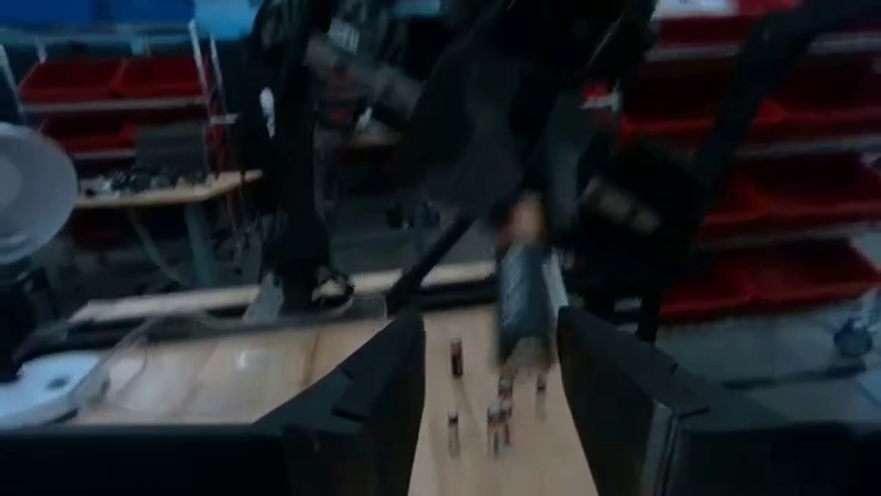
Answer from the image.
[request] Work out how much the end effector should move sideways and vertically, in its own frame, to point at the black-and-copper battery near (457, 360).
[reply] right by 5 millimetres and down by 247 millimetres
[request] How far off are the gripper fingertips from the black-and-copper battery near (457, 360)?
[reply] roughly 435 millimetres
